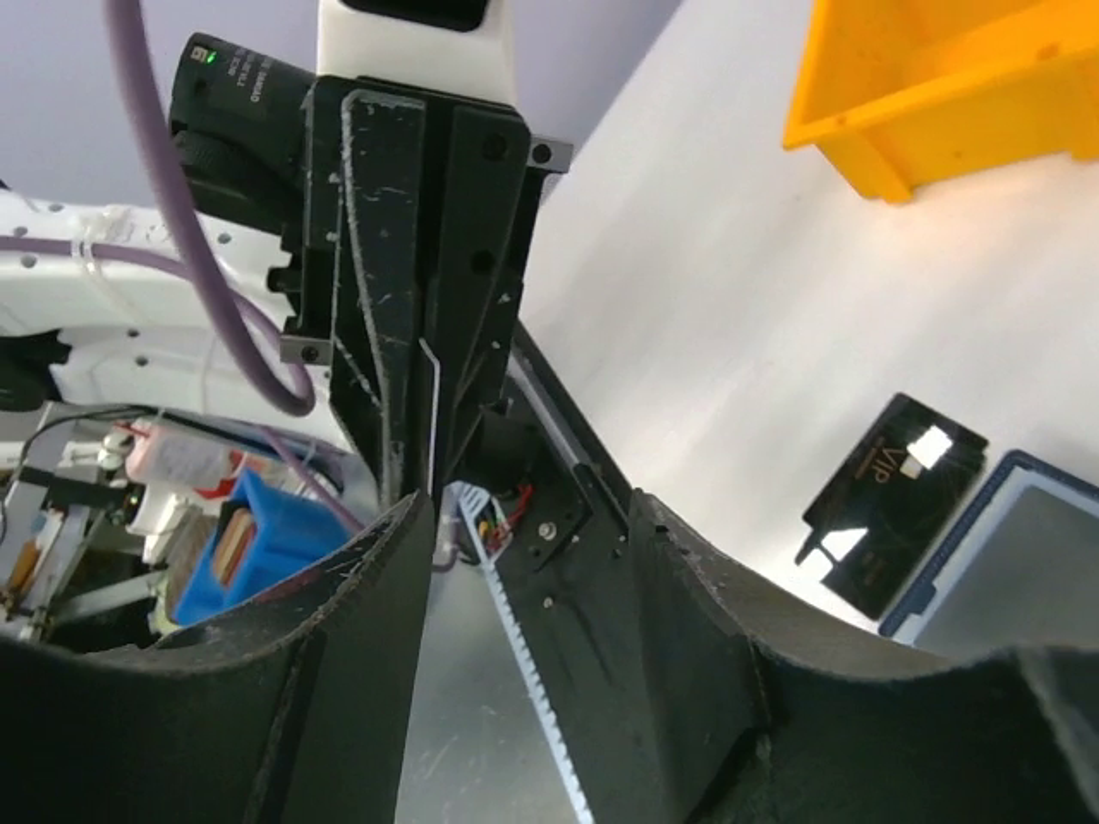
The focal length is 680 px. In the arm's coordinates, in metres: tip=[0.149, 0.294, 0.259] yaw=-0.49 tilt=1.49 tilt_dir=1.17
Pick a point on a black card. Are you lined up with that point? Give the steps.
Black card: pixel (898, 488)
Going straight down, the gripper lands at: (947, 672)
Offset right in the picture ≈ 0.005 m, after correcting for the viewing angle (in raw pixels, the point is left of the landing spot)
Offset up in the picture ≈ 0.086 m
Picture right, in the arm's axes = (cos(yaw), sin(yaw)) = (cos(-0.49), sin(-0.49)) = (0.882, -0.471)
Picture up, in the arm's axes = (-sin(yaw), cos(yaw)) = (0.471, 0.882)
Move = offset right × picture right + offset up × picture up = 0.005 × (0.882, -0.471) + 0.086 × (0.471, 0.882) = (0.045, 0.073) m
Goal = tip + move = (0.149, 0.294) + (0.045, 0.073) = (0.194, 0.367) m
Length of the move = √(0.045² + 0.073²) = 0.086 m
Lined up (within 0.02 m)? 0.086 ≥ 0.02, so no
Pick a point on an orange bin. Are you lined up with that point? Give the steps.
Orange bin: pixel (917, 93)
Going straight down, the gripper lands at: (947, 672)
Offset right in the picture ≈ 0.090 m, after correcting for the viewing angle (in raw pixels, the point is left of the landing spot)
Offset up in the picture ≈ 0.234 m
Picture right, in the arm's axes = (cos(yaw), sin(yaw)) = (cos(-0.49), sin(-0.49)) = (0.882, -0.471)
Picture up, in the arm's axes = (-sin(yaw), cos(yaw)) = (0.471, 0.882)
Move = offset right × picture right + offset up × picture up = 0.090 × (0.882, -0.471) + 0.234 × (0.471, 0.882) = (0.190, 0.164) m
Goal = tip + move = (0.149, 0.294) + (0.190, 0.164) = (0.339, 0.458) m
Length of the move = √(0.190² + 0.164²) = 0.251 m
Lined up (within 0.02 m)? 0.251 ≥ 0.02, so no
